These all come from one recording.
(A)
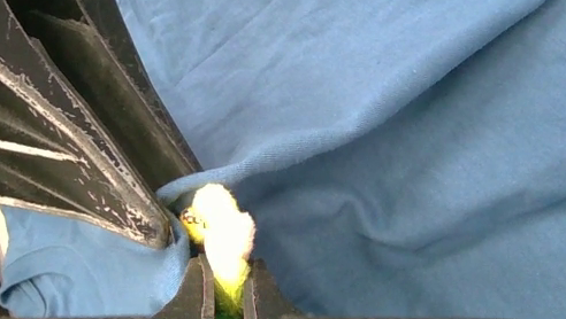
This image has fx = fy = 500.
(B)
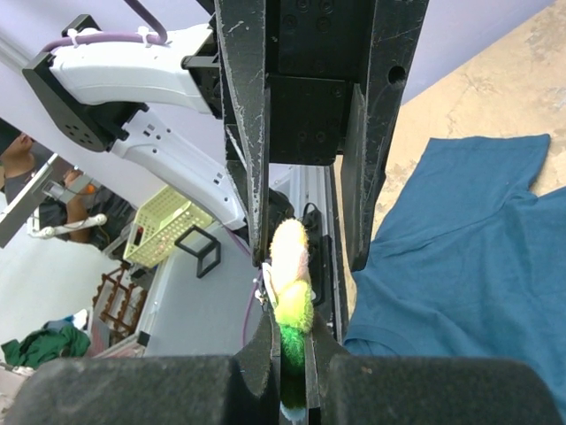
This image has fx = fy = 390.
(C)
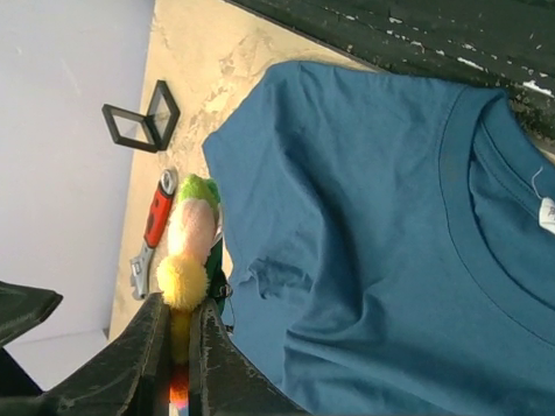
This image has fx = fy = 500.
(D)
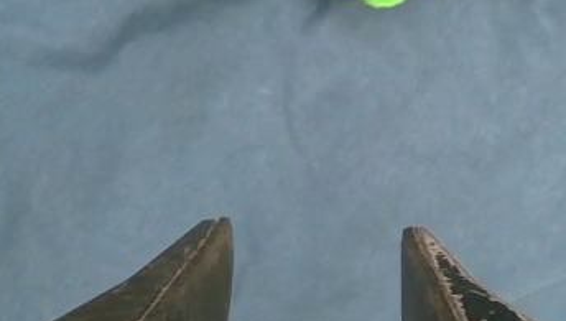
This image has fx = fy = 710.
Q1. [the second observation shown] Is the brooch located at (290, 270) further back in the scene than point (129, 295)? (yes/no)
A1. No.

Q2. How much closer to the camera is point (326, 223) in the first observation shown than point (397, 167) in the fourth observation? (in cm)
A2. 5.4

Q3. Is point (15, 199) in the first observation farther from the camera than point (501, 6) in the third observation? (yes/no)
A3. No.

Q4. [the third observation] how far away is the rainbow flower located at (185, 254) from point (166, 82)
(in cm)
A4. 59.0

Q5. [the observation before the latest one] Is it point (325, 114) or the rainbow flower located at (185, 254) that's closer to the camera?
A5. rainbow flower located at (185, 254)

